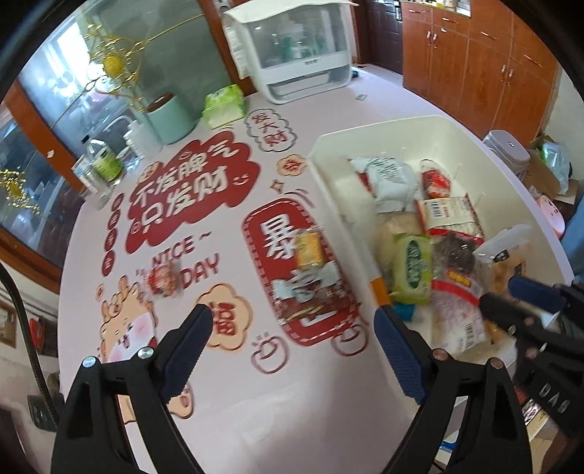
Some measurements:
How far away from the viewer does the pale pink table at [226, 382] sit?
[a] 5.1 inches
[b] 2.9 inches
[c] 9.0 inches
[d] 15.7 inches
[c] 9.0 inches
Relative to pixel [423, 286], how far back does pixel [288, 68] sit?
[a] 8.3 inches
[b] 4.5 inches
[a] 8.3 inches
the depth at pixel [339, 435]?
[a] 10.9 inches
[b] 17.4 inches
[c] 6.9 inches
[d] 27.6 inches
[c] 6.9 inches
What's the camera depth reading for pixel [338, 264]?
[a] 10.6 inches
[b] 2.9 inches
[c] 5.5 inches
[a] 10.6 inches
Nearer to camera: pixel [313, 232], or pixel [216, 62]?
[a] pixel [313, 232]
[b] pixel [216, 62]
[a] pixel [313, 232]
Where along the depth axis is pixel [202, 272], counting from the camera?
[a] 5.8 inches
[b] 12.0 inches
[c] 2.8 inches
[b] 12.0 inches
